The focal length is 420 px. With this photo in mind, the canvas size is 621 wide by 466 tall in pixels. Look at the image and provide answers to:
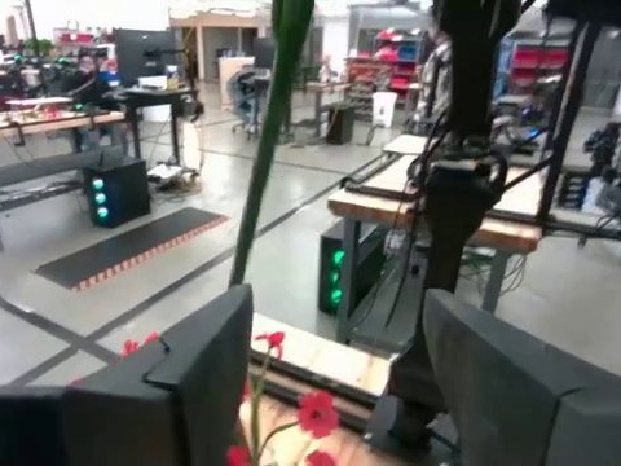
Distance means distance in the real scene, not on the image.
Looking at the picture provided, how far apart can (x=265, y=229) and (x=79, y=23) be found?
3147 millimetres

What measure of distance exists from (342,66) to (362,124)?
0.904 m

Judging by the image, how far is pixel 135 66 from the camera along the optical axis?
379.1cm

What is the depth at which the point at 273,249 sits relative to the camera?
10.482ft

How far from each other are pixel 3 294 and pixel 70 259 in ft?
1.615

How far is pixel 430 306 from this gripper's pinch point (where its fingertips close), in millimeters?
21

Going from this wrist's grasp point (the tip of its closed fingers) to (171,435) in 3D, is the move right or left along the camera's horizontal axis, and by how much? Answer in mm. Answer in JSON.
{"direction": "left", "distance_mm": 28}

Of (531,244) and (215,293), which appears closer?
(531,244)

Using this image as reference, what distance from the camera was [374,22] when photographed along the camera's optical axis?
5.621 metres

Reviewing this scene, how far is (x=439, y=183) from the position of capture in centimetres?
47.7

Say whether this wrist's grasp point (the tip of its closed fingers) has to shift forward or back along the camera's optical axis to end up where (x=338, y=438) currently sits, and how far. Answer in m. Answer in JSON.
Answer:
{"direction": "forward", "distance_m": 0.508}

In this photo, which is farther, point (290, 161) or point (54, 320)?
point (290, 161)

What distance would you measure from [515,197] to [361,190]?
25.35 inches

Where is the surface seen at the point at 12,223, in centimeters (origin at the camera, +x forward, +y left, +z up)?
(334.0, 241.5, 7.9)

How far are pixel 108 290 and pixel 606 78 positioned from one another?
17.447 ft

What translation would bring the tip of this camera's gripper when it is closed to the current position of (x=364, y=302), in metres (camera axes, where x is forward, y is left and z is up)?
(2.062, -0.268, -0.338)

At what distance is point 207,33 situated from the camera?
226.77 inches

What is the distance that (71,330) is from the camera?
2.178 metres

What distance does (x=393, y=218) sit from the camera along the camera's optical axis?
162.5 centimetres

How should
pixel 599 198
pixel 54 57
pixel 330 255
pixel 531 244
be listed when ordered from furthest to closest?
1. pixel 54 57
2. pixel 330 255
3. pixel 599 198
4. pixel 531 244

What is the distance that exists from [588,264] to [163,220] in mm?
3411

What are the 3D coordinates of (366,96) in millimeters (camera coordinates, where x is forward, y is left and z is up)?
(5882, -786, 1911)

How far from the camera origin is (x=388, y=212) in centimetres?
163.0

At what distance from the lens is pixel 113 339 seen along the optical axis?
2.138 meters

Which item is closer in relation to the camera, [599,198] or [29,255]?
[599,198]

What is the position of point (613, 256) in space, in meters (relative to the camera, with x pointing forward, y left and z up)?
(3.298, -2.396, -0.189)

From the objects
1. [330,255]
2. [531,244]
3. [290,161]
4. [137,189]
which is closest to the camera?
[531,244]
